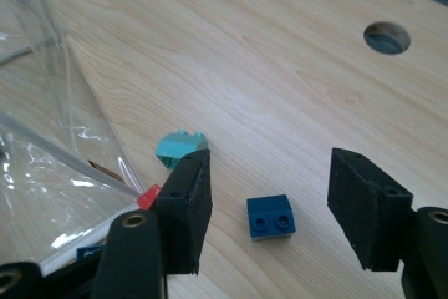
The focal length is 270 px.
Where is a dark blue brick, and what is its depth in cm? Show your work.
Location: (270, 217)
Opposite edges: (248, 219), (292, 214)
Apparent span = √((292 − 248)² + (219 − 214)²) = 44 px
Physical span ≈ 3.1 cm
Distance from the camera = focal length × physical span ÷ apparent span = 270 × 3.1 ÷ 44 = 19.0 cm
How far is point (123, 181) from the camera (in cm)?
23.6
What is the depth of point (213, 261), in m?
0.207
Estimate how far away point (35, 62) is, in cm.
29.8
